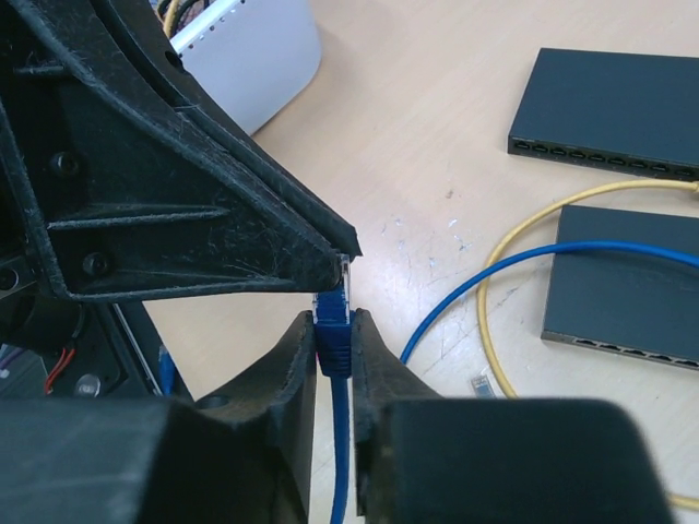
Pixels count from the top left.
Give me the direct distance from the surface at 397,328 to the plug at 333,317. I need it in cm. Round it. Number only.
22
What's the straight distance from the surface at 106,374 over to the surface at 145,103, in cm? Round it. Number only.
38
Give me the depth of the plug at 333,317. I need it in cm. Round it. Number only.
13
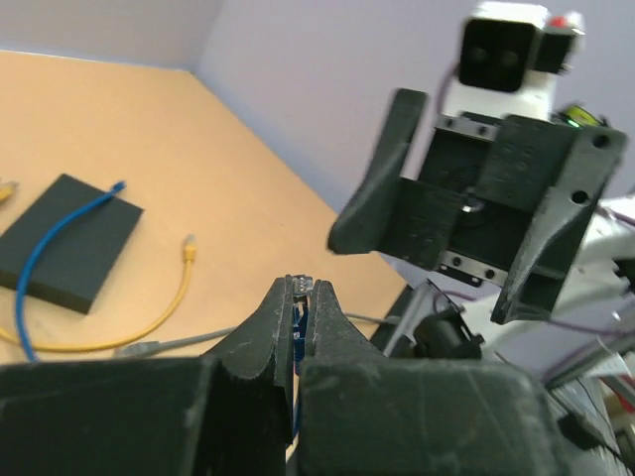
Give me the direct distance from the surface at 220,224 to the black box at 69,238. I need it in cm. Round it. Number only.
23
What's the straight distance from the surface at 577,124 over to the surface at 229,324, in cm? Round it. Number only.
40
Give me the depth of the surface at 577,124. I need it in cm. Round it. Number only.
25
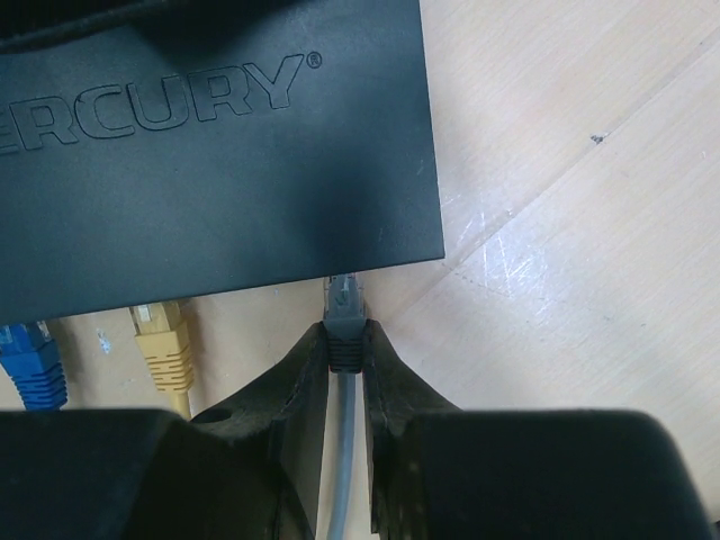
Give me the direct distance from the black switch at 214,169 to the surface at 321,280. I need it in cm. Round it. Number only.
5
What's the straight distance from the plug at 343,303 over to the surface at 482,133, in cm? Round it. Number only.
7
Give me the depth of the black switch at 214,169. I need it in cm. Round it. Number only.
11
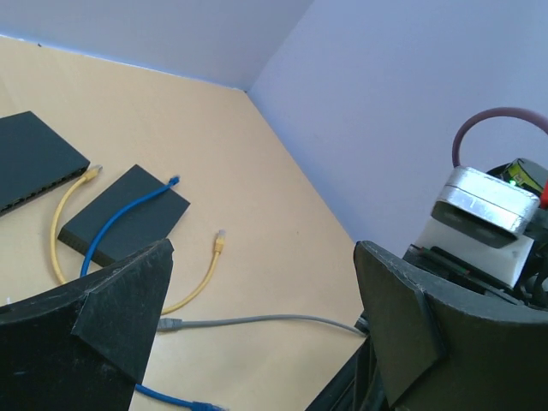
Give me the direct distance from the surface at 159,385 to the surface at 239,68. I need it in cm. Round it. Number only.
78
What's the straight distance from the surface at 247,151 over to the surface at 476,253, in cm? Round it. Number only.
63
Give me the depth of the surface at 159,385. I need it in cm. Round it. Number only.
35
